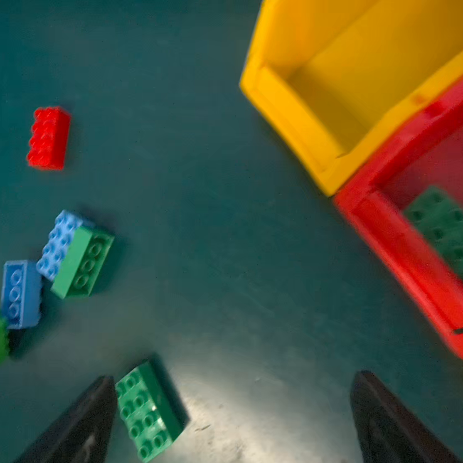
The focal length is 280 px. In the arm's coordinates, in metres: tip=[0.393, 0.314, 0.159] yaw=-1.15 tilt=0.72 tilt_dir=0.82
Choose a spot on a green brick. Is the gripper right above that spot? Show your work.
Green brick: at (81, 265)
Going straight down, the gripper lands at: (275, 331)
Gap right in the picture ~ -0.180 m
Gap up in the picture ~ 0.054 m
Picture right, in the arm's axes = (cos(yaw), sin(yaw)) = (cos(-1.15), sin(-1.15)) = (0.408, -0.913)
Picture up, in the arm's axes = (-sin(yaw), cos(yaw)) = (0.913, 0.408)
Move = gap right * picture right + gap up * picture up = -0.180 * (0.408, -0.913) + 0.054 * (0.913, 0.408) = (-0.024, 0.186) m
Goal = tip + move = (0.393, 0.314) + (-0.024, 0.186) = (0.369, 0.500) m
Distance to move = sqrt((-0.024)**2 + 0.186**2) = 0.188 m
Lined up (within 0.02 m)? 0.188 >= 0.02, so no
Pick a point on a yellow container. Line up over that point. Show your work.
Yellow container: at (350, 65)
Going straight down, the gripper lands at: (275, 331)
Gap right in the picture ~ 0.072 m
Gap up in the picture ~ 0.202 m
Picture right, in the arm's axes = (cos(yaw), sin(yaw)) = (cos(-1.15), sin(-1.15)) = (0.408, -0.913)
Picture up, in the arm's axes = (-sin(yaw), cos(yaw)) = (0.913, 0.408)
Move = gap right * picture right + gap up * picture up = 0.072 * (0.408, -0.913) + 0.202 * (0.913, 0.408) = (0.214, 0.017) m
Goal = tip + move = (0.393, 0.314) + (0.214, 0.017) = (0.607, 0.331) m
Distance to move = sqrt(0.214**2 + 0.017**2) = 0.215 m
Lined up already (within 0.02 m)? 0.215 >= 0.02, so no
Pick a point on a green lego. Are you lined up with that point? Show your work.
Green lego: at (145, 409)
Going straight down, the gripper lands at: (275, 331)
Gap right in the picture ~ -0.110 m
Gap up in the picture ~ -0.062 m
Picture right, in the arm's axes = (cos(yaw), sin(yaw)) = (cos(-1.15), sin(-1.15)) = (0.408, -0.913)
Picture up, in the arm's axes = (-sin(yaw), cos(yaw)) = (0.913, 0.408)
Move = gap right * picture right + gap up * picture up = -0.110 * (0.408, -0.913) + (-0.062) * (0.913, 0.408) = (-0.101, 0.075) m
Goal = tip + move = (0.393, 0.314) + (-0.101, 0.075) = (0.292, 0.389) m
Distance to move = sqrt((-0.101)**2 + 0.075**2) = 0.126 m
Lined up (within 0.02 m)? 0.126 >= 0.02, so no
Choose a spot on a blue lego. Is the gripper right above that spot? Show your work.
Blue lego: at (20, 298)
Going straight down, the gripper lands at: (275, 331)
Gap right in the picture ~ -0.266 m
Gap up in the picture ~ 0.024 m
Picture right, in the arm's axes = (cos(yaw), sin(yaw)) = (cos(-1.15), sin(-1.15)) = (0.408, -0.913)
Picture up, in the arm's axes = (-sin(yaw), cos(yaw)) = (0.913, 0.408)
Move = gap right * picture right + gap up * picture up = -0.266 * (0.408, -0.913) + 0.024 * (0.913, 0.408) = (-0.087, 0.253) m
Goal = tip + move = (0.393, 0.314) + (-0.087, 0.253) = (0.306, 0.567) m
Distance to move = sqrt((-0.087)**2 + 0.253**2) = 0.268 m
Lined up (within 0.02 m)? 0.268 >= 0.02, so no
